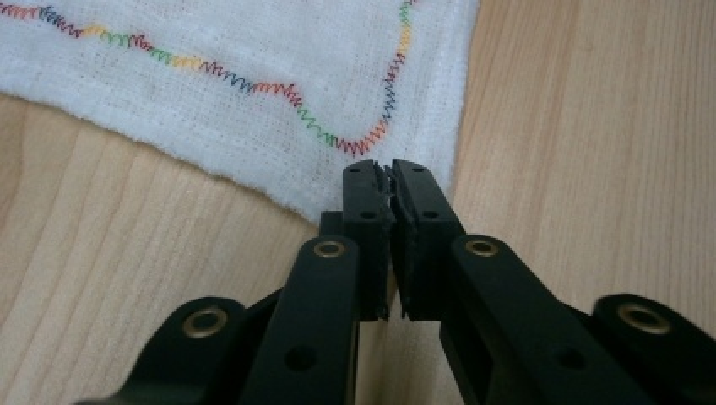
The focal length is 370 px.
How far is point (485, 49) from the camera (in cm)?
13.5
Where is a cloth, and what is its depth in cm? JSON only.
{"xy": [277, 90], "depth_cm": 12.5}
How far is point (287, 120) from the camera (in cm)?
12.1
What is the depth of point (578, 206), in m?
0.117
